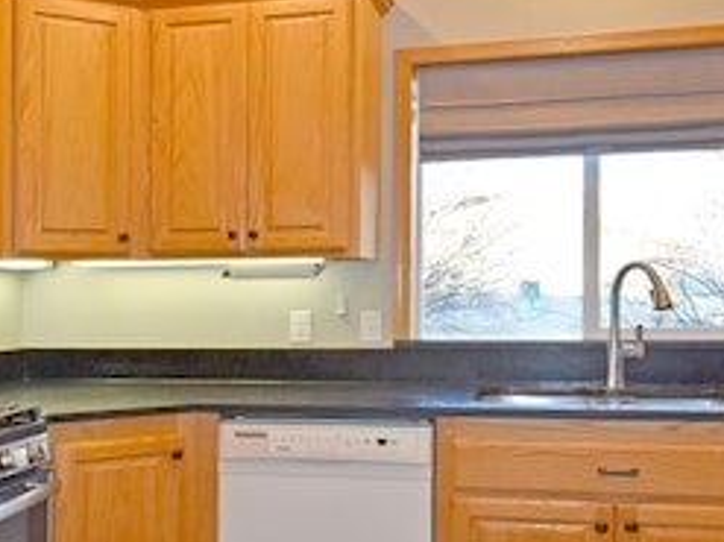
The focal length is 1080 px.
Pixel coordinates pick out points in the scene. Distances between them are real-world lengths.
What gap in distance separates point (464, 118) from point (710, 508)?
1.43 m

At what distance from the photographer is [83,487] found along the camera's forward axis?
9.41ft

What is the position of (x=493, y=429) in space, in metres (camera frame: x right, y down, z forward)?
(0.35, 0.43, 3.05)

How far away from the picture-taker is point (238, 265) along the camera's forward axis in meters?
3.69

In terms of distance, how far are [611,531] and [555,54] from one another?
4.95 ft

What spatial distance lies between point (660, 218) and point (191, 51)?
1598mm

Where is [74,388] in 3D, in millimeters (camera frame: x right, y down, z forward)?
(-944, 386, 3461)

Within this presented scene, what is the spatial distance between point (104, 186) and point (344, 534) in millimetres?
1292

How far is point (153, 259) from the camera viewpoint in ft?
11.3

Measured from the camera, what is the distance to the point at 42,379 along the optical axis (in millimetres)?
3700

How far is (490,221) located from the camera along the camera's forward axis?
3.75m

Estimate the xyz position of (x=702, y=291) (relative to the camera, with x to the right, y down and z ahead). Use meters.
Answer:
(1.05, 0.07, 3.66)

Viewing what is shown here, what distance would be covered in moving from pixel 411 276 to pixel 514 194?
437 mm

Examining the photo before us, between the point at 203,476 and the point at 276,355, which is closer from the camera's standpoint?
the point at 203,476

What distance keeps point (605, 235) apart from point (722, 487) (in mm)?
987

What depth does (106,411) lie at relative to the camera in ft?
9.56

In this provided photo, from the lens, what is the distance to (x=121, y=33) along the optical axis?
339cm

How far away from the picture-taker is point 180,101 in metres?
3.41

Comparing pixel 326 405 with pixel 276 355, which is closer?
pixel 326 405

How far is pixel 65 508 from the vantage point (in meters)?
2.83

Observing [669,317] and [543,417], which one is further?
[669,317]
